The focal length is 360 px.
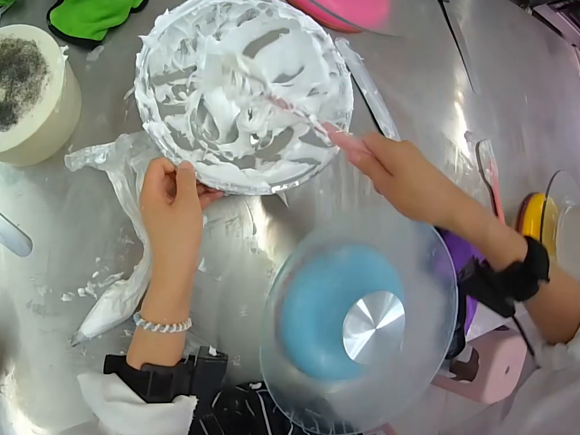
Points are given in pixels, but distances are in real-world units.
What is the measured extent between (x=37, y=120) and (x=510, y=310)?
1.638ft

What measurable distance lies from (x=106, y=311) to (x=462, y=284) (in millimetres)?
381

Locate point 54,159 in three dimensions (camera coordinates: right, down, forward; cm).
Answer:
(-27.4, -7.8, 35.3)

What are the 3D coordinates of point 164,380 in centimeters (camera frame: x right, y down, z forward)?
(-10.5, 14.1, 27.2)

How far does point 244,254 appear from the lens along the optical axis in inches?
17.10

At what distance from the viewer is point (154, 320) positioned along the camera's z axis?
0.268m

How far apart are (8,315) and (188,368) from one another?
0.855 feet

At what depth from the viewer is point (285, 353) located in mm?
443

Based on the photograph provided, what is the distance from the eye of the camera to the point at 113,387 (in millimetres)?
247

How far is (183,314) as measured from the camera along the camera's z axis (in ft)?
0.939

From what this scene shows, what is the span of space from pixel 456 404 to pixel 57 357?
6.639ft

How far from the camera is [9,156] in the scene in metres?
0.283

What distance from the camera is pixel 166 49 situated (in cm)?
34.3

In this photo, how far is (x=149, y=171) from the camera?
1.007 feet

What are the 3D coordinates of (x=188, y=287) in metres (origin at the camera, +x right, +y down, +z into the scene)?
(-0.084, 0.058, 0.285)

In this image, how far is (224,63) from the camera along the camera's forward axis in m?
0.354
